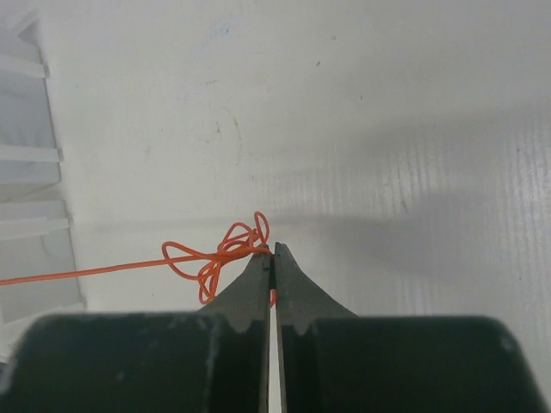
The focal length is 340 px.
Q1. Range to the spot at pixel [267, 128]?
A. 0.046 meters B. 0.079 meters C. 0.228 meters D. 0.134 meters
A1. C. 0.228 meters

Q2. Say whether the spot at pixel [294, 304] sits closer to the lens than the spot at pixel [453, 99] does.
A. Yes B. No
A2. A. Yes

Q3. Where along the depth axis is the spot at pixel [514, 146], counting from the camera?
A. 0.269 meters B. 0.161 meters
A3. B. 0.161 meters

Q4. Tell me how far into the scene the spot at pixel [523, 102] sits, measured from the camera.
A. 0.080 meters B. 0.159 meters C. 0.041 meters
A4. B. 0.159 meters

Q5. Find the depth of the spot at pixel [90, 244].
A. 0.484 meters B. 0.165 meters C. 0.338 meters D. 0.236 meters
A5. C. 0.338 meters

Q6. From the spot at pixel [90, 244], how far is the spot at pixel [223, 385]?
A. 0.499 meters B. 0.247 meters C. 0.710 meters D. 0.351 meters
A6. D. 0.351 meters

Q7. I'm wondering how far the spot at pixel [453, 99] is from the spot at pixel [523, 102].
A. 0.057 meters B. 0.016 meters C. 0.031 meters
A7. C. 0.031 meters

